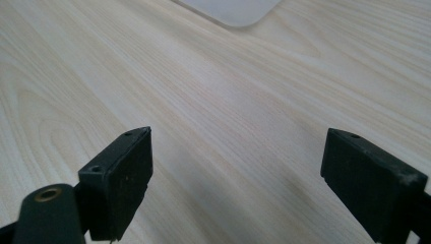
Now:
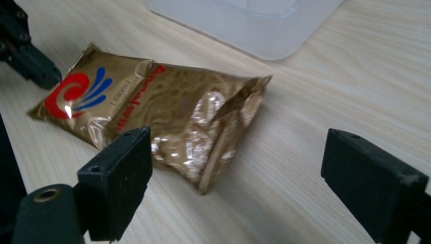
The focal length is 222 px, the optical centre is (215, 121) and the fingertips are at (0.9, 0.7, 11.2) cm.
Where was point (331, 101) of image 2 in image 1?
[295, 72]
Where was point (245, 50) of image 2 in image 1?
[208, 14]
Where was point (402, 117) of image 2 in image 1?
[361, 91]
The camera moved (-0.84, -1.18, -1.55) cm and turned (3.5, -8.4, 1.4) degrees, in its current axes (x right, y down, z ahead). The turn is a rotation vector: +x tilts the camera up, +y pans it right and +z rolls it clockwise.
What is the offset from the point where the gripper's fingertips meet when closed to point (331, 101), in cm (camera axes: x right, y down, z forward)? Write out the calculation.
Match in image 1: (295, 72)
Lens distortion: small
Corrected for the turn = (295, 72) rotated by (-3.5, 8.4, -1.4) degrees = (332, 81)
Parallax in y = 81 - 101 = -20 px
Pixels from centre = 81 - 121 = -40 px
Depth = (focal length × move down - pixels from centre × move ahead) / parallax = (222 × (-1.18) - (-40) × (-1.55)) / (-20) = (-261.96 - 62) / (-20) = -323.96 / (-20) = 16.2 cm
Right of the camera = (x - centre x) × depth / focal length = (331 - 215) × 16.2 / 222 = 8.5 cm
Down from the camera = (y - centre y) × depth / focal length = (101 - 121) × 16.2 / 222 = -1.5 cm
Offset = (right, down, depth) - fingertips = (8.5, -1.5, 16.2) - (0.9, 0.7, 11.2) = (7.6, -2.2, 5.0) cm
Would the fingertips close on that exact spot? no
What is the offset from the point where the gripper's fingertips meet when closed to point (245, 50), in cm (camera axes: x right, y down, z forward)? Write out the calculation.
Match in image 1: (208, 14)
Lens distortion: small
Corrected for the turn = (208, 14) rotated by (-3.5, 8.4, -1.4) degrees = (238, 30)
Parallax in y = 30 - 50 = -20 px
Pixels from centre = 30 - 121 = -91 px
Depth = (focal length × move down - pixels from centre × move ahead) / parallax = (222 × (-1.18) - (-91) × (-1.55)) / (-20) = (-261.96 - 141.05) / (-20) = -403.01 / (-20) = 20.2 cm
Right of the camera = (x - centre x) × depth / focal length = (245 - 215) × 20.2 / 222 = 2.7 cm
Down from the camera = (y - centre y) × depth / focal length = (50 - 121) × 20.2 / 222 = -6.5 cm
Offset = (right, down, depth) - fingertips = (2.7, -6.5, 20.2) - (0.9, 0.7, 11.2) = (1.8, -7.2, 9.0) cm
Would the fingertips close on that exact spot? no
